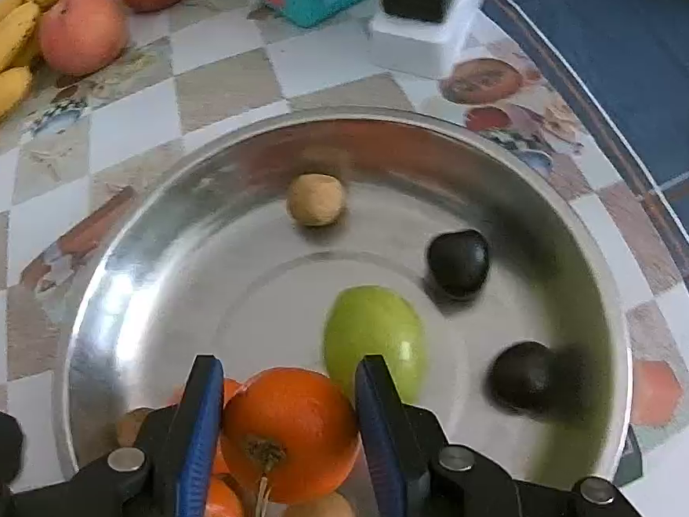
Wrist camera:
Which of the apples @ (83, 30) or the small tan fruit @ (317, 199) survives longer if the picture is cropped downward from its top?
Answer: The small tan fruit
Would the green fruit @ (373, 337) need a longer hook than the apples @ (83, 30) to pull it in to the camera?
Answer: No
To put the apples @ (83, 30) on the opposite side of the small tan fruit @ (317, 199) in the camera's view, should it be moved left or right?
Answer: Right
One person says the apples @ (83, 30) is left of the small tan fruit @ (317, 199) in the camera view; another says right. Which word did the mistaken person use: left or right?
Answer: Right
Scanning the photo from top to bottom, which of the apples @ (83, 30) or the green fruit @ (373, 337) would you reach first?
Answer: The apples
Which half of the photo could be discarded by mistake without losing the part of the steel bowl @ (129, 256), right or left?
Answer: Right
